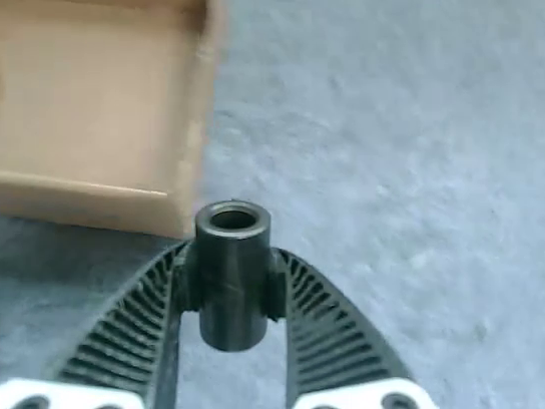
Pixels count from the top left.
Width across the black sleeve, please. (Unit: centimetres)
1.9

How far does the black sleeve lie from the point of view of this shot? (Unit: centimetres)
11.1

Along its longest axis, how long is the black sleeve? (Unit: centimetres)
4.1

